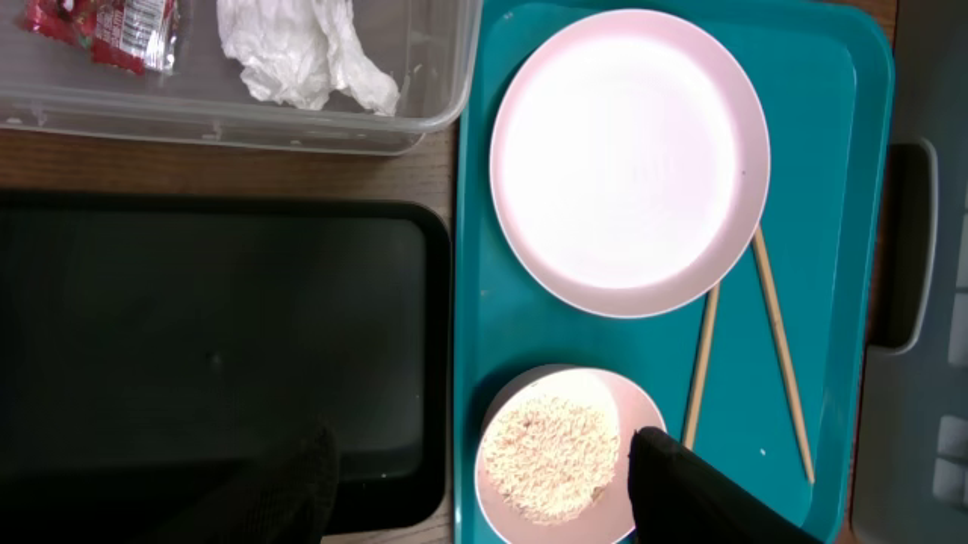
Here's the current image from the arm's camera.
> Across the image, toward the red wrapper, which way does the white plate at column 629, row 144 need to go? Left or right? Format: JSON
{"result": "left"}
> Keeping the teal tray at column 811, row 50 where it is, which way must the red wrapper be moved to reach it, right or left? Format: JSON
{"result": "right"}
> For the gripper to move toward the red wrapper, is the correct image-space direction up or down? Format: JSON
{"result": "up"}
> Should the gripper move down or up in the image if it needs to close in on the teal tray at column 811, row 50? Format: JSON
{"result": "up"}
